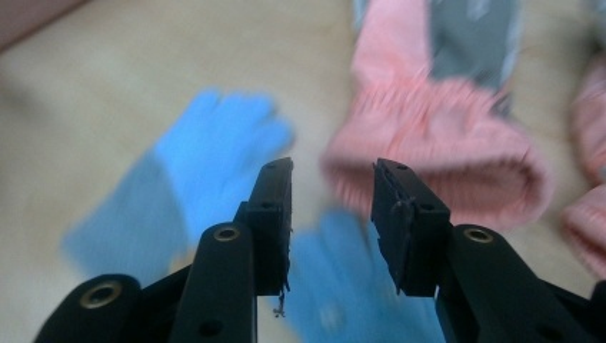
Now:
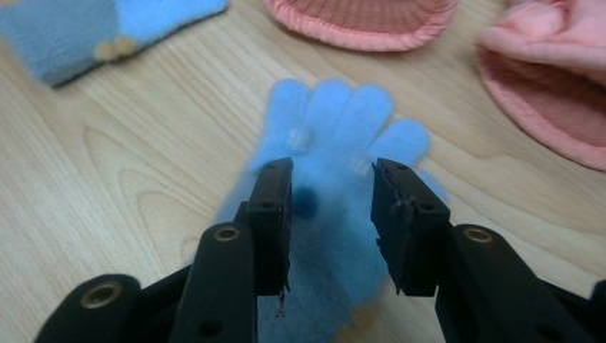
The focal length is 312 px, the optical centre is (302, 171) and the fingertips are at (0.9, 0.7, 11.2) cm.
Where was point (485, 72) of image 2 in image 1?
[576, 242]
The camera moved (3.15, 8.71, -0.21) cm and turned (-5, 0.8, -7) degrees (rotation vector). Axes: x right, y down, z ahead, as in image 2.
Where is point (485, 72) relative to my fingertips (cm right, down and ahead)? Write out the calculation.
Same point in image 1: (576, 242)
Lens distortion: small
Corrected for the turn = (576, 242) rotated by (5, -0.8, 7) degrees = (554, 245)
Disparity in y = 245 − 72 = 173 px
Pixels from centre = 245 − 171 = 74 px
Depth = (focal length × move down − pixels from centre × move ahead) ÷ disparity = (312 × 8.71 − 74 × (-0.21)) ÷ 173 = (2717.52 − (-15.54)) ÷ 173 = 2733.06 ÷ 173 = 15.8 cm
Right of the camera ≈ 9.4 cm
Down from the camera ≈ -5.1 cm
Offset = (right, down, depth) − fingertips = (9.4, -5.1, 15.8) − (0.9, 0.7, 11.2) = (8.5, -5.8, 4.6) cm
Between the fingers? no
